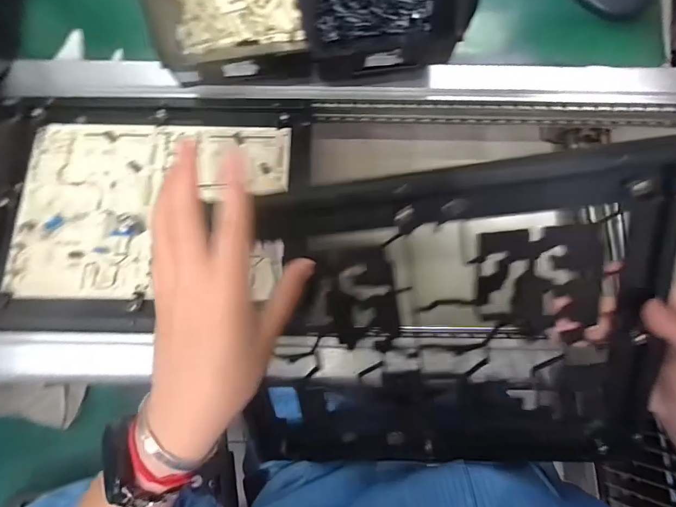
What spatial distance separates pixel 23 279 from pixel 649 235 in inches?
22.05

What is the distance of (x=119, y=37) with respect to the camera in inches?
20.76

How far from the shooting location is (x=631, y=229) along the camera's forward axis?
0.780 ft

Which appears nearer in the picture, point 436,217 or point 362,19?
point 436,217

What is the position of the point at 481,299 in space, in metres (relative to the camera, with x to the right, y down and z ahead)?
(0.110, 0.035, 0.276)

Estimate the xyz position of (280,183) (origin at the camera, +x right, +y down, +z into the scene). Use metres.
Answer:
(-0.065, -0.078, 0.415)

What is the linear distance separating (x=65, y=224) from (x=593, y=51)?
65.8 cm

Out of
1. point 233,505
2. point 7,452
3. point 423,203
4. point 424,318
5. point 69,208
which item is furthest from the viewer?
point 7,452

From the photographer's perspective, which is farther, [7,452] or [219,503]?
[7,452]

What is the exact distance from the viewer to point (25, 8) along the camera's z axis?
46.0cm

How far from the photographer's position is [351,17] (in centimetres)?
43.1

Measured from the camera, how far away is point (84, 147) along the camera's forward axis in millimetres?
432

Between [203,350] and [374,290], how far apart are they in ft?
0.463

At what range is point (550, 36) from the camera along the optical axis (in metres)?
0.492

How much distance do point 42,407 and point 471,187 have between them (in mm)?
602

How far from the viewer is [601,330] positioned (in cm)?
27.3

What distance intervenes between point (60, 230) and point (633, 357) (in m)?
0.549

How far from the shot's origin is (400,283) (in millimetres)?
280

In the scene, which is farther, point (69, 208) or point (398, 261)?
point (69, 208)

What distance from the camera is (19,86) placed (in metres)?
0.453

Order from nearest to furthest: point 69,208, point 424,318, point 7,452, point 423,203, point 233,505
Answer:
point 423,203 → point 424,318 → point 69,208 → point 233,505 → point 7,452

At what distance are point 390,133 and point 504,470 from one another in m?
0.440

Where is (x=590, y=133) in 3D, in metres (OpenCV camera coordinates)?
(0.356, -0.168, 0.510)
